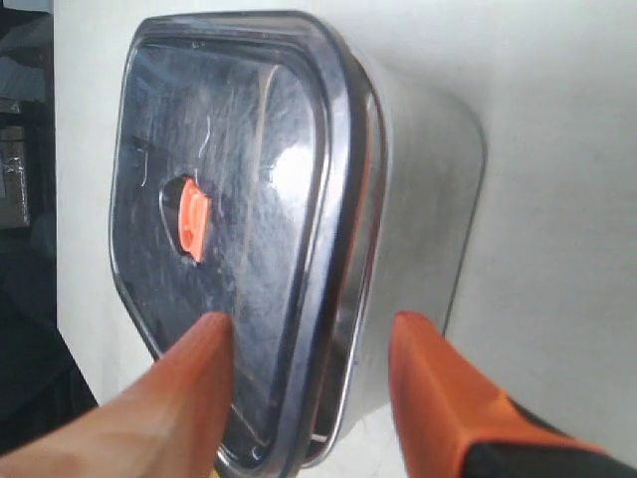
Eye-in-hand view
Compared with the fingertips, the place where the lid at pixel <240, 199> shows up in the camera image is higher.
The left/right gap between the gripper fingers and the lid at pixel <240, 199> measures 2.3 centimetres to the left.
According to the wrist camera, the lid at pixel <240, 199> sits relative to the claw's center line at 2.4 centimetres up.
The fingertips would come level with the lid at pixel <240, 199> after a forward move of 4.5 centimetres.
